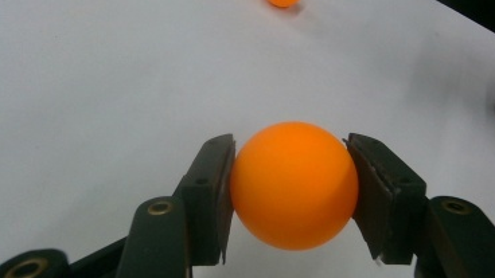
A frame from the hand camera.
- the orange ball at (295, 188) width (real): 3.5 cm
